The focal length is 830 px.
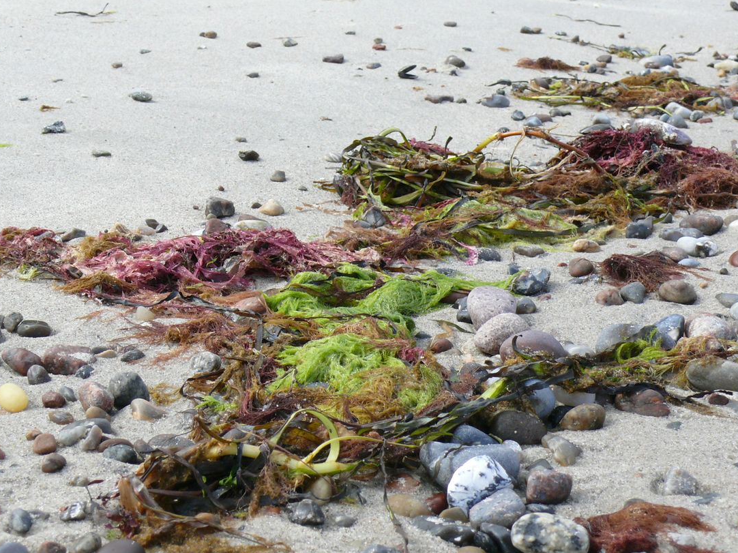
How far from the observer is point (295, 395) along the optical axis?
2.55 m

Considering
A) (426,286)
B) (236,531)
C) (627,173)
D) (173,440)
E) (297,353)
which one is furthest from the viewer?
(627,173)

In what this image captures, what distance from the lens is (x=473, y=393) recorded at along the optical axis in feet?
8.57

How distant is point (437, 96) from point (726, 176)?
2.46 m

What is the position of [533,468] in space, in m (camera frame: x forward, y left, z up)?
(2.19, -0.43, -0.51)

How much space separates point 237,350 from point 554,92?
4720 millimetres

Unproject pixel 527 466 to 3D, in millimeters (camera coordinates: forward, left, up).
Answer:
(2277, -436, -522)

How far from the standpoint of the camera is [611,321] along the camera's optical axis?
10.8 feet

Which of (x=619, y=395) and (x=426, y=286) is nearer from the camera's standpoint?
(x=619, y=395)

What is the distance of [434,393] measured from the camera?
2587 millimetres

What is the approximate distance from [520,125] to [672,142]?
122 cm

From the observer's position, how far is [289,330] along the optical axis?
3.12m

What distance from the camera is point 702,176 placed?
4.71 m

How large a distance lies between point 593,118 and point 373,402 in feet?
14.5

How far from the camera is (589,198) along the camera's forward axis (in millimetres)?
4668

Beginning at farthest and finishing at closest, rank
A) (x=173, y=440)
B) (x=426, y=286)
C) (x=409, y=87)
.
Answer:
(x=409, y=87), (x=426, y=286), (x=173, y=440)

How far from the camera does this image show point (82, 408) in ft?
8.45

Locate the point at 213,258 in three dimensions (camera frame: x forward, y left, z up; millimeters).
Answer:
(3736, 707, 83)

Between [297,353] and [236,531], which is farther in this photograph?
[297,353]

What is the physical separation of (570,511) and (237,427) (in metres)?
0.96

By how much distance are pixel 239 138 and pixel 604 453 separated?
3.73m

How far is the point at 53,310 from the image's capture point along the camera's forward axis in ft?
10.9
